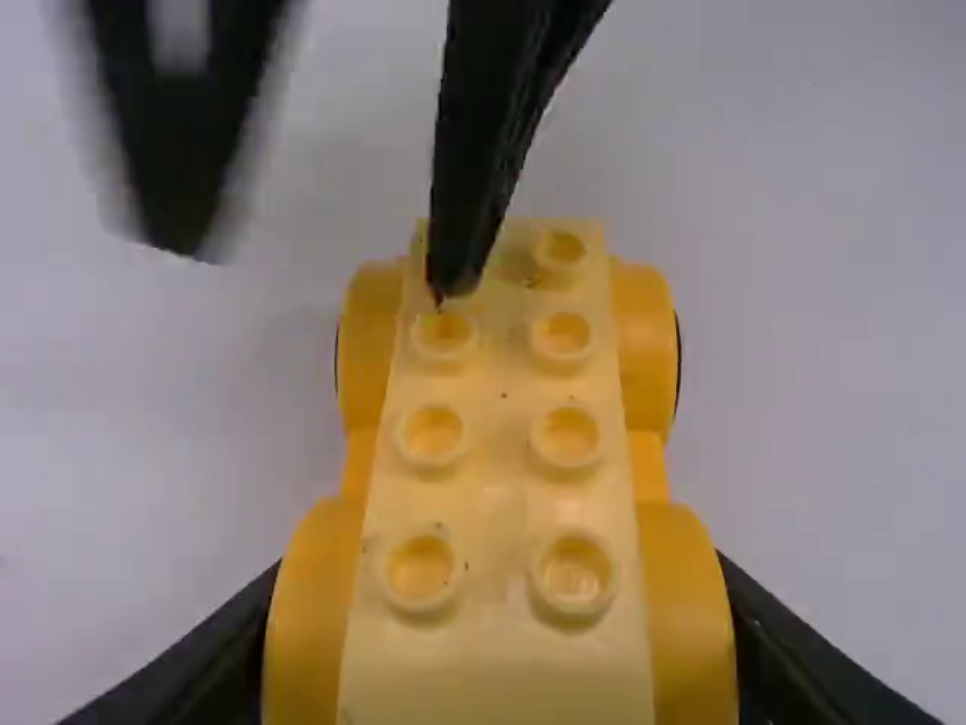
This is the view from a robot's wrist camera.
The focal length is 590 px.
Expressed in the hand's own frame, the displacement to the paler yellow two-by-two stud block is 0 centimeters to the right, 3 centimeters up and 2 centimeters back.
